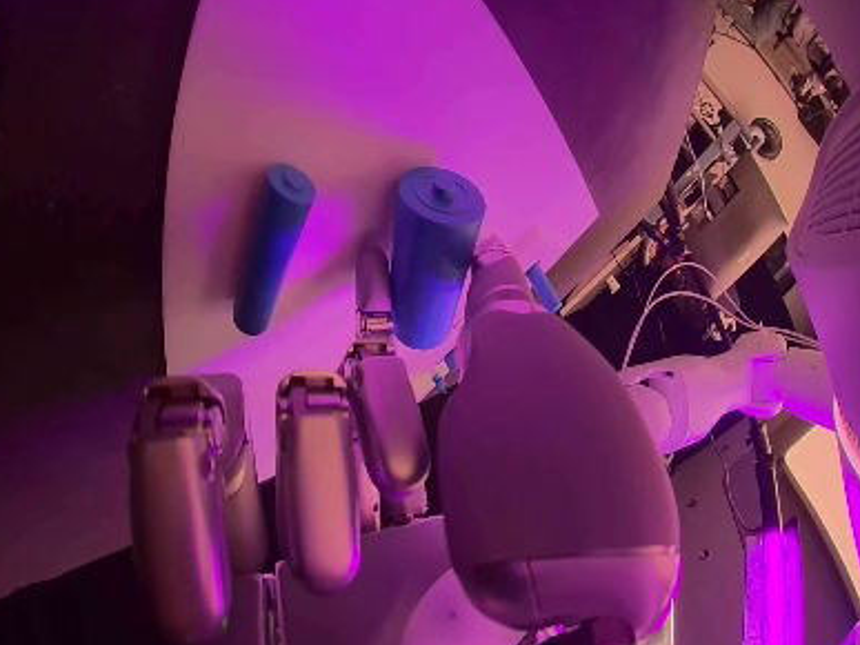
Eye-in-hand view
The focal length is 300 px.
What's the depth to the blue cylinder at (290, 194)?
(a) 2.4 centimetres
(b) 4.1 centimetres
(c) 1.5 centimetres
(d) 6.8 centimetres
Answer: (d) 6.8 centimetres
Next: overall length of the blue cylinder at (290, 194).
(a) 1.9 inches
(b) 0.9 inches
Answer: (a) 1.9 inches
